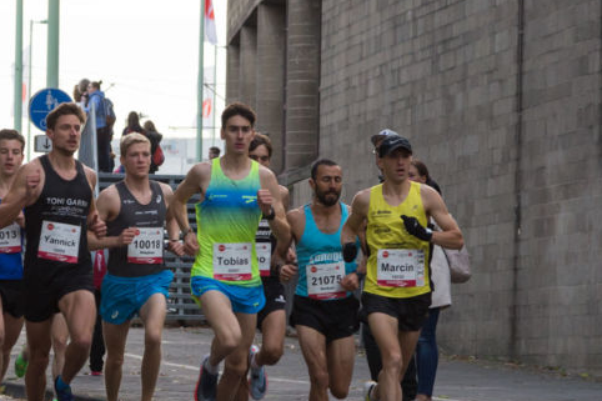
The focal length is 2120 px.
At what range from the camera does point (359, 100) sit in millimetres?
29701

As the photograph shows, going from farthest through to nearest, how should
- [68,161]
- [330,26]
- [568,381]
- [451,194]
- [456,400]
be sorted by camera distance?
1. [330,26]
2. [451,194]
3. [568,381]
4. [456,400]
5. [68,161]

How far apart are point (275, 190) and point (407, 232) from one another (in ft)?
2.71

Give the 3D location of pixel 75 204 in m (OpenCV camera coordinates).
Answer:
(-1.28, 0.02, 12.01)

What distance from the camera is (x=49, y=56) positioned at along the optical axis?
2927 centimetres

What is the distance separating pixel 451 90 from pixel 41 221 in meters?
14.3

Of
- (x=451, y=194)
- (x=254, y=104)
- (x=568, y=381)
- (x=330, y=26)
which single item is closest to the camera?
(x=568, y=381)

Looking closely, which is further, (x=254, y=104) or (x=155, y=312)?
(x=254, y=104)

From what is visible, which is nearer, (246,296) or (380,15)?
(246,296)

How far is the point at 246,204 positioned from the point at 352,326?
1.01 meters

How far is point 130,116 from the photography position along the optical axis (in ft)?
85.2

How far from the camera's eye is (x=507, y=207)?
78.6ft

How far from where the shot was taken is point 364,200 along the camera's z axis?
12.3 metres

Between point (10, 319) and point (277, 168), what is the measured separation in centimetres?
2524

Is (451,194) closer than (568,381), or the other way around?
(568,381)

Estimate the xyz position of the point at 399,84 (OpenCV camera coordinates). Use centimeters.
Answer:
(128, -152, 2773)

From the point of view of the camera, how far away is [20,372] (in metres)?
16.7

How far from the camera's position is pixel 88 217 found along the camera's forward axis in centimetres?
1212

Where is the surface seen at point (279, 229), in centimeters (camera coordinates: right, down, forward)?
(-13, 17, 1236)

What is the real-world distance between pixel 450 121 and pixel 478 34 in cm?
146

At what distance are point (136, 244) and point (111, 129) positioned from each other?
18.5 m

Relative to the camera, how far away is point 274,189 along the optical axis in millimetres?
12394

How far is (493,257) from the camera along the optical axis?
24.5 metres
